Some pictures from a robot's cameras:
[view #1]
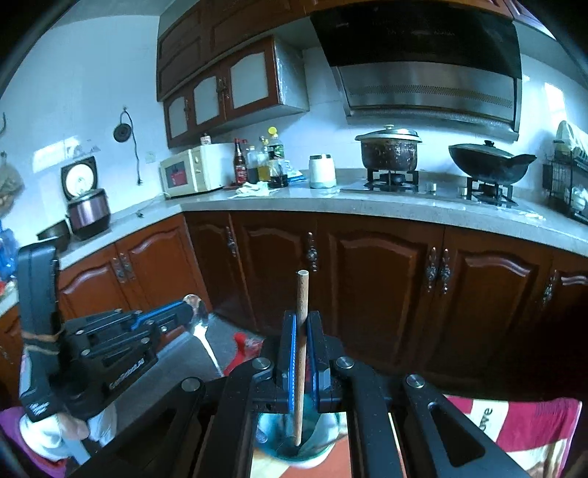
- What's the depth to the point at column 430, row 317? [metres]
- about 0.642 metres
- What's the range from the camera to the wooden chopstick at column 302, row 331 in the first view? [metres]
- about 0.113 metres
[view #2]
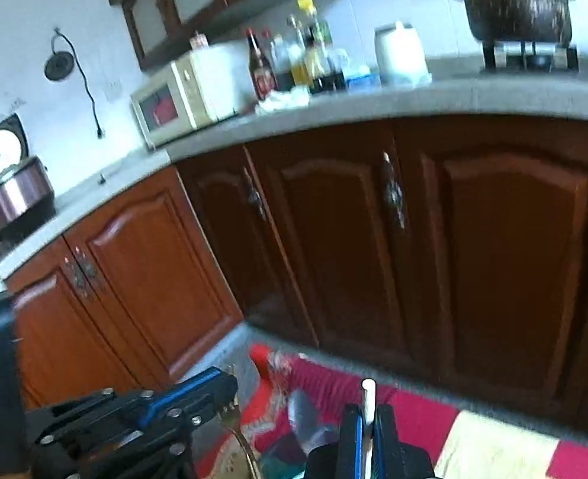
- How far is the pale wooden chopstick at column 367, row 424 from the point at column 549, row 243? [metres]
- about 0.558 metres
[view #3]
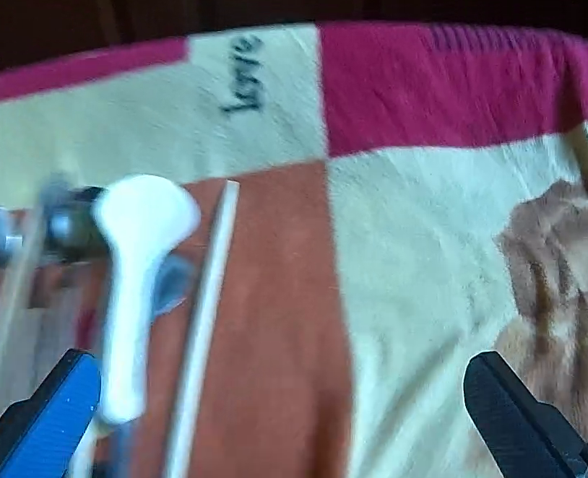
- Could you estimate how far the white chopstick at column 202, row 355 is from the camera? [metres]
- about 0.199 metres
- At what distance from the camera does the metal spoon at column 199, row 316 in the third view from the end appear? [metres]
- about 0.199 metres
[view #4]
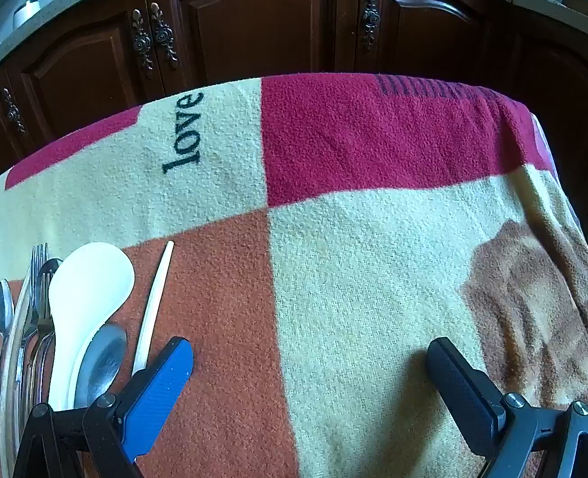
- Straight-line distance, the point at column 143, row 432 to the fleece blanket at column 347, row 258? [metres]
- about 0.113 metres
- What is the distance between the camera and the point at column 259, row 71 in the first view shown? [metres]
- about 0.814 metres
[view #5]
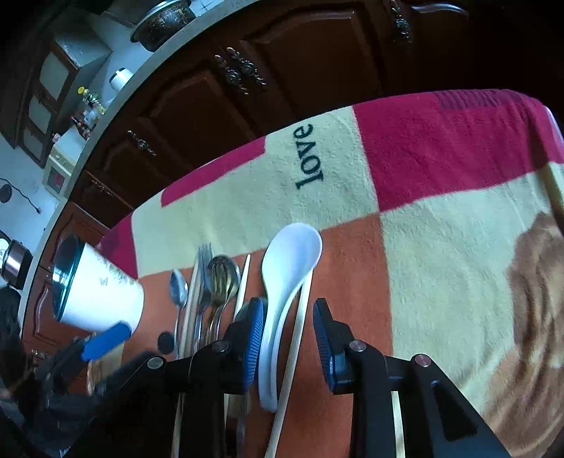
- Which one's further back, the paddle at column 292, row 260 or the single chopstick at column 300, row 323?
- the paddle
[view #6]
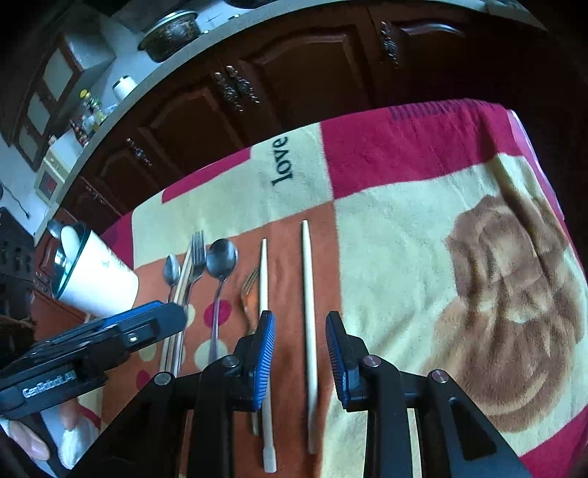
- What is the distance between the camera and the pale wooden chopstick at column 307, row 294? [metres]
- about 0.178 metres
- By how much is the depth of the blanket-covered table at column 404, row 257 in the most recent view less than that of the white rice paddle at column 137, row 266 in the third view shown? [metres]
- 0.054 metres
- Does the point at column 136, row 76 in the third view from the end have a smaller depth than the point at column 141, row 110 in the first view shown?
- yes
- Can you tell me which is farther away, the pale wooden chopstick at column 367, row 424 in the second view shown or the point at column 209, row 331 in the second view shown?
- the point at column 209, row 331 in the second view shown
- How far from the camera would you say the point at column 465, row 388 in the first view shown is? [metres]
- about 0.649 metres
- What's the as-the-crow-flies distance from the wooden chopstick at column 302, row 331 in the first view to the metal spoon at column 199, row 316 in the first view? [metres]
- about 0.130 metres
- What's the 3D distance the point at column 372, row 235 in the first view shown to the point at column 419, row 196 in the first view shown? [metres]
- about 0.188 metres
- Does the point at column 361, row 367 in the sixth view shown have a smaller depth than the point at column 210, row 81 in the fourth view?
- yes
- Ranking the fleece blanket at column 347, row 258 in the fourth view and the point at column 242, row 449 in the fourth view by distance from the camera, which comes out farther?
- the fleece blanket at column 347, row 258 in the fourth view
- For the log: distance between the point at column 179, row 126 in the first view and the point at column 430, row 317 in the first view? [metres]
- about 1.800 metres
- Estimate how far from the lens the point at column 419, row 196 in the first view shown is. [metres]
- about 0.575 metres
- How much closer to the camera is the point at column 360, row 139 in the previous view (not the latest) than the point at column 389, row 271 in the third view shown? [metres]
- 0.078 metres
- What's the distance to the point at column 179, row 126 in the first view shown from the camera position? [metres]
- about 1.233 metres
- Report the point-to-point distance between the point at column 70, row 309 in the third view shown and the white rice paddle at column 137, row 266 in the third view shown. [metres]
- about 0.045 metres
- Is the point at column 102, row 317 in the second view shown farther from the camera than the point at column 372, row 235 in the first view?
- yes
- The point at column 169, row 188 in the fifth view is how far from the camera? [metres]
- about 0.245 metres
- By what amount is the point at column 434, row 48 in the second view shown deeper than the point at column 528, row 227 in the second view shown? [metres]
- about 0.454 metres
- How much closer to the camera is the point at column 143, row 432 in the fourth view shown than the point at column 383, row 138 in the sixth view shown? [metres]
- 0.133 metres
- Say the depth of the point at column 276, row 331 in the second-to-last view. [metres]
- about 0.144 metres
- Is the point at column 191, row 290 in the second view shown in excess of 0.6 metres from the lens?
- yes
